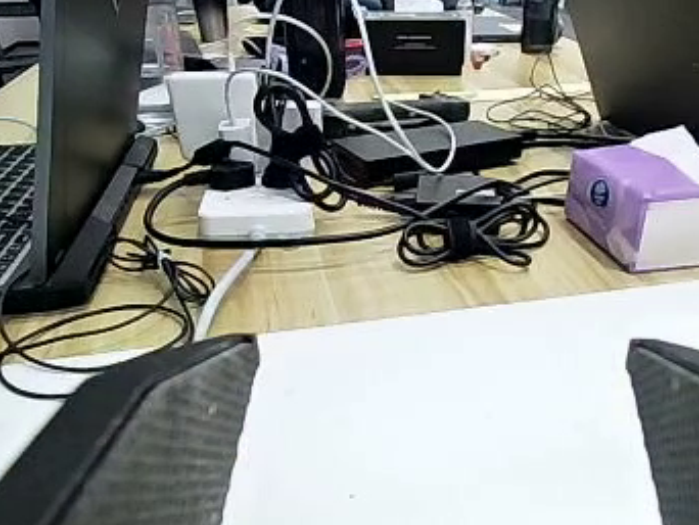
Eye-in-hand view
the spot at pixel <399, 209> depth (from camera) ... 0.57 m
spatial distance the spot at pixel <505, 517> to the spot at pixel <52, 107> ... 0.32 m
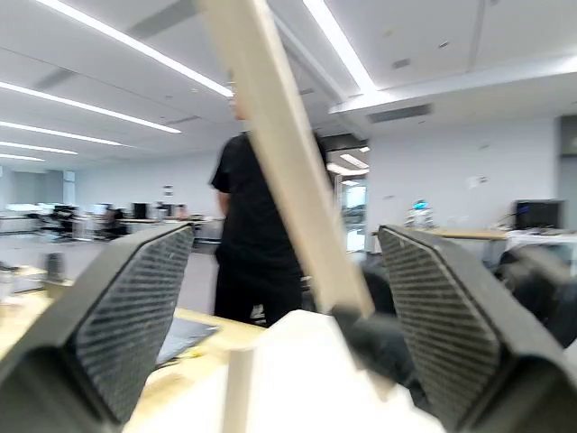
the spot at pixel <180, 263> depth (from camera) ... 0.09 m
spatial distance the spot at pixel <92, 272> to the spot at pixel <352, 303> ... 0.13 m
